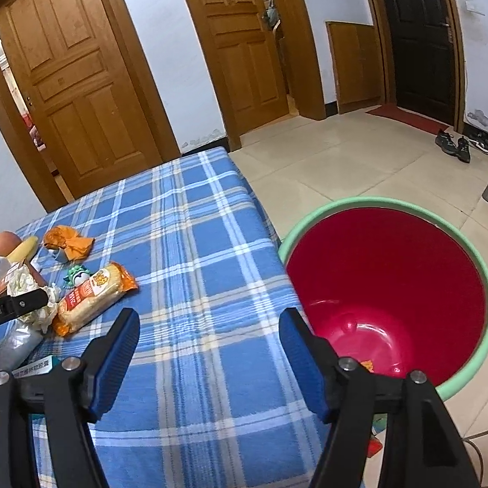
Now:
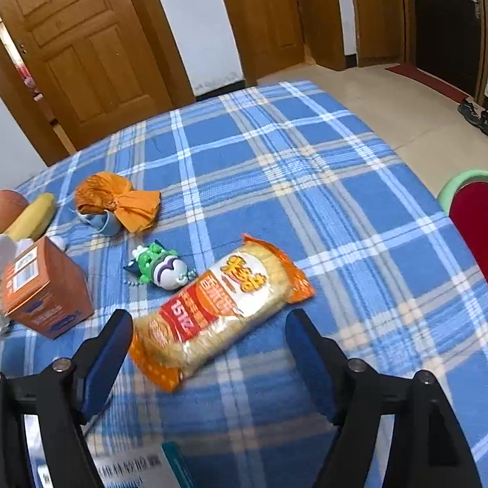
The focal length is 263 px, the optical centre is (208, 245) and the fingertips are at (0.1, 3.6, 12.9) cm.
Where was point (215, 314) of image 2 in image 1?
[84, 296]
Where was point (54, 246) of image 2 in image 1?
[33, 268]
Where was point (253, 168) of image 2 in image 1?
[146, 222]
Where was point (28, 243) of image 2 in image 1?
[18, 264]
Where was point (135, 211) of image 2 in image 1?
[75, 248]
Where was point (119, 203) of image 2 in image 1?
[68, 243]
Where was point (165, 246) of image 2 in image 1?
[85, 267]
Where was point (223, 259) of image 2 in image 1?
[97, 272]
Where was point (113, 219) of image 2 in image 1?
[62, 253]
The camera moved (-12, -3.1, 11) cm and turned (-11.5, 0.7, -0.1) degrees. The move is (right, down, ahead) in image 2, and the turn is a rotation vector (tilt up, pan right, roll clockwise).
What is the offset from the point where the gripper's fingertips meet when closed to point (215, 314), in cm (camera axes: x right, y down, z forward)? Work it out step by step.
Match in image 1: (84, 296)
Lens distortion: too large to triangulate
Depth by eye ≈ 12.2 cm
Right of the camera = (x − centre x) × depth / focal length = (215 − 208) × 12.2 / 263 = 0.3 cm
Down from the camera = (y − centre y) × depth / focal length = (314 − 245) × 12.2 / 263 = 3.2 cm
From the fingertips = (right, down, depth) − fingertips = (0.3, 3.2, 12.2) − (0.1, 3.6, 12.9) = (0.2, -0.4, -0.7) cm
Between the fingers? yes
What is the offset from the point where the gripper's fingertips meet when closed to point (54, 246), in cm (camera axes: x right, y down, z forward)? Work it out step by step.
Match in image 1: (33, 268)
Lens distortion: too large to triangulate
Depth by eye ≈ 15.6 cm
Right of the camera ≈ -10.4 cm
Down from the camera ≈ 0.1 cm
From the fingertips = (right, down, depth) − fingertips = (-10.4, 0.1, 15.6) − (0.1, 3.6, 12.9) = (-10.5, -3.5, 2.7) cm
Between the fingers? no
